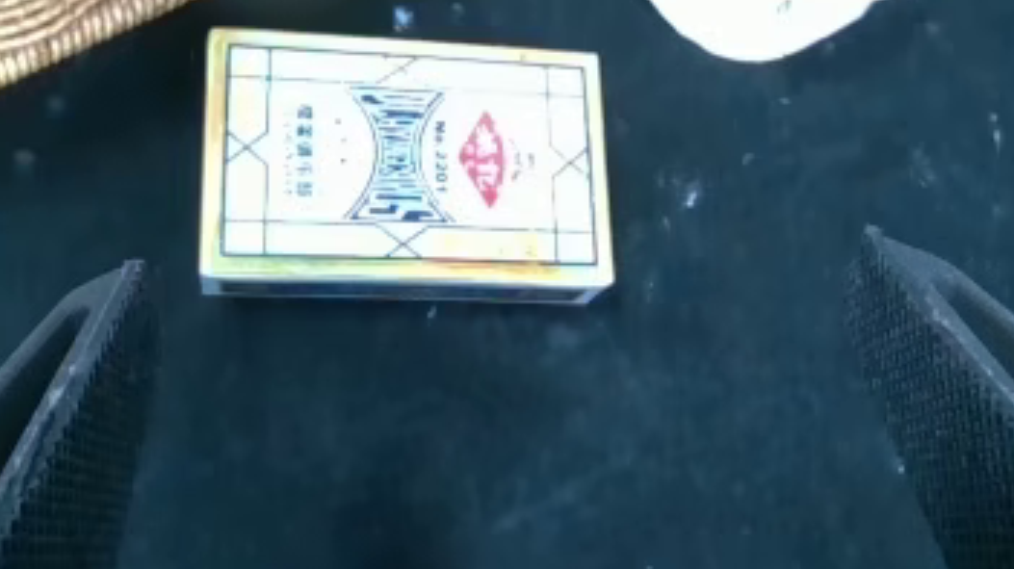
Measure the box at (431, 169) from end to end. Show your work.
True size ≈ 9.4 cm
Endpoints: (207, 160), (605, 176)
Size in the image = sqrt((605 - 207)^2 + (176 - 160)^2) = 398 px
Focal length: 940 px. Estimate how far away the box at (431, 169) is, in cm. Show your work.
Depth = focal length * true size / size in the image = 940 * 9.4 / 398 = 22.2 cm
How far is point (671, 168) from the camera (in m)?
0.249
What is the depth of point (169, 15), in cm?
23.9
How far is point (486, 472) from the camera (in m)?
0.222
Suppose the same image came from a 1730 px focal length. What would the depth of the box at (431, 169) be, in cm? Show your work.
Depth = focal length * true size / size in the image = 1730 * 9.4 / 398 = 40.9 cm
